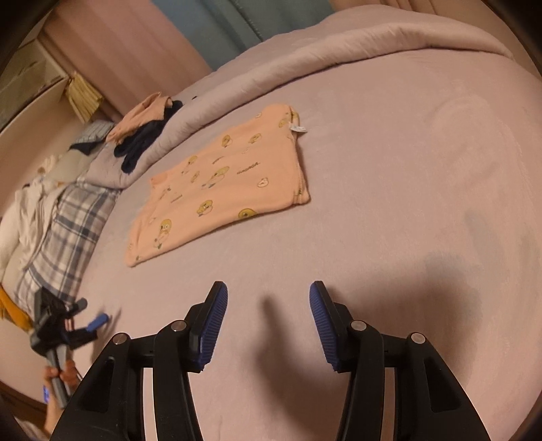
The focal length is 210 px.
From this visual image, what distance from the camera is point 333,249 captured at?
0.126 meters

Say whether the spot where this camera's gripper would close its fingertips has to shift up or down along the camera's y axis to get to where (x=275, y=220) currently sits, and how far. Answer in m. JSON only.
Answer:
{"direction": "up", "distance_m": 0.047}

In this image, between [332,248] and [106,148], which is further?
[106,148]

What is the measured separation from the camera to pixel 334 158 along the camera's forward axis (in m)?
0.157

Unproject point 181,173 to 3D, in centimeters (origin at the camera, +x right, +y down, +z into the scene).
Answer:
(-13.7, -9.2, 28.7)

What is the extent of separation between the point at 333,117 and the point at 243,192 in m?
0.122

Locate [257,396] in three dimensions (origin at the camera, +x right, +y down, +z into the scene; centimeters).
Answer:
(-0.8, 9.9, 9.9)

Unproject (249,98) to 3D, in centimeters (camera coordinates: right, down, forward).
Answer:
(-4.0, -25.1, 32.6)

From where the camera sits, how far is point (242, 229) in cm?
17.2

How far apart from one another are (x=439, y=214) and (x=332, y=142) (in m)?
0.109

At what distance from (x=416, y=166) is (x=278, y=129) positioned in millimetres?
145

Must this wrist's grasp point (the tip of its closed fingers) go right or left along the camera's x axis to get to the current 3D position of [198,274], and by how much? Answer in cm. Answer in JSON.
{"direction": "left", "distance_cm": 6.5}

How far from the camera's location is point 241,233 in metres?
0.170

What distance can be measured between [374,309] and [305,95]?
273mm

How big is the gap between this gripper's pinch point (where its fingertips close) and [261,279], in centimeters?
1.5

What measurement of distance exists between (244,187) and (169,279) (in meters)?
0.118

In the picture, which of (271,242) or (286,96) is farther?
(286,96)

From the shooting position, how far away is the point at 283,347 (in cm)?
11.0

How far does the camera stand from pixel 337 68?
9.76 inches

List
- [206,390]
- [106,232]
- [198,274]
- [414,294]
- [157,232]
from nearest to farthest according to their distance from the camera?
[414,294]
[206,390]
[198,274]
[157,232]
[106,232]

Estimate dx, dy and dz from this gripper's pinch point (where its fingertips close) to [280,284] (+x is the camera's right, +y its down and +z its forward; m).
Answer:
(0.005, -0.004, 0.003)

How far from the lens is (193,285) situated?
17.1 cm

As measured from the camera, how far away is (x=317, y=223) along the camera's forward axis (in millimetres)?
140

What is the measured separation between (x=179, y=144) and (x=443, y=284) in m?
0.527

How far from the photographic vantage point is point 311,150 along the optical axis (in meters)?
0.174

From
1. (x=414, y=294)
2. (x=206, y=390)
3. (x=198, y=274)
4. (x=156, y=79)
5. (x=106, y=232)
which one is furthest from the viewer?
(x=156, y=79)
